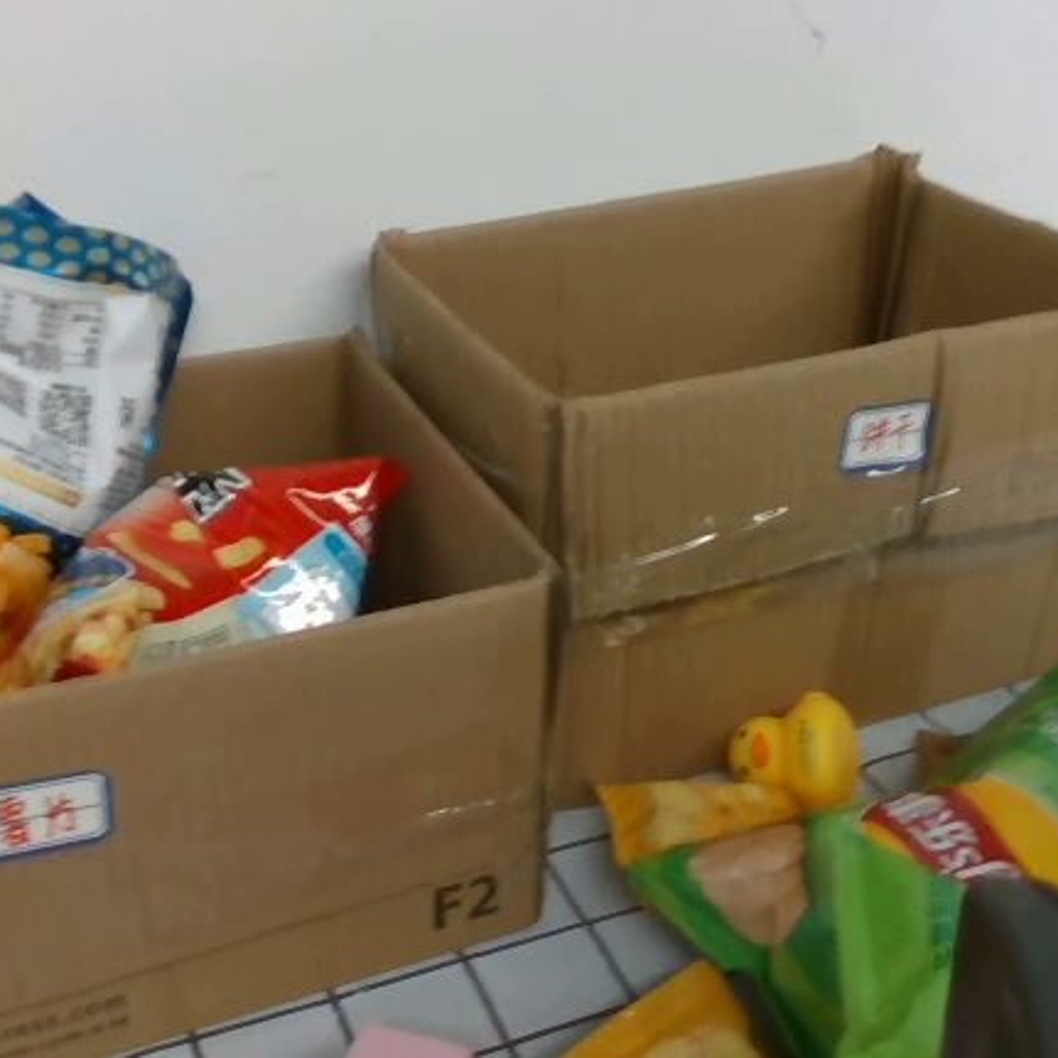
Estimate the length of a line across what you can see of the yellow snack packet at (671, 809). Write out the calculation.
Actual size ≈ 6.4 cm
Endpoints: (609, 827), (763, 785)
Size in pixels = √((763 − 609)² + (827 − 785)²) = 160 px
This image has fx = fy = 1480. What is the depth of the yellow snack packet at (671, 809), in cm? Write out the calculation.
Depth = focal length × actual size ÷ size in pixels = 1480 × 6.4 ÷ 160 = 59.2 cm
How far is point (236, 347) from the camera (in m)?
0.63
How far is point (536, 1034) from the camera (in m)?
0.50
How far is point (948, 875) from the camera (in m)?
0.46
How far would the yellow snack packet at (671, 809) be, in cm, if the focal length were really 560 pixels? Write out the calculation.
Depth = focal length × actual size ÷ size in pixels = 560 × 6.4 ÷ 160 = 22.4 cm
